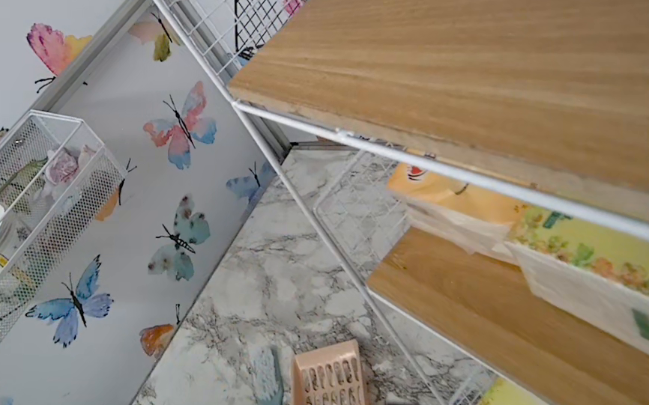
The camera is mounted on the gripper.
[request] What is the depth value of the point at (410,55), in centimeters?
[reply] Roughly 20.2 cm from the viewpoint.
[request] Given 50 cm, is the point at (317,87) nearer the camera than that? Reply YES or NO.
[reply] YES.
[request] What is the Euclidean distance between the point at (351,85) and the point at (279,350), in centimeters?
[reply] Straight line: 54.4 cm.
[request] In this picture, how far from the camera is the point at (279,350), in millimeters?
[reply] It's 697 mm away.
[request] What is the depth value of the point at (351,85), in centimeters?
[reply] The point at (351,85) sits about 20.7 cm away.
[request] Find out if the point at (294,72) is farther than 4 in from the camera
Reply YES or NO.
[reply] YES.
